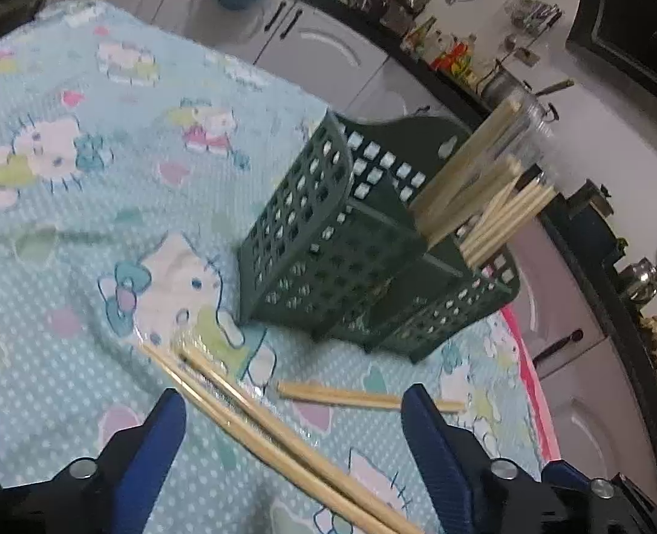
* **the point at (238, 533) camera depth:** 14.0 cm
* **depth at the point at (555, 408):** 53.4 cm
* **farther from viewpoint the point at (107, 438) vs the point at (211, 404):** The point at (211, 404)
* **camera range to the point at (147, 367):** 16.7 cm
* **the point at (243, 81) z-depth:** 49.4 cm
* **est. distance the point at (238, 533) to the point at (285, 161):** 35.6 cm
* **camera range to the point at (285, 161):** 40.0 cm
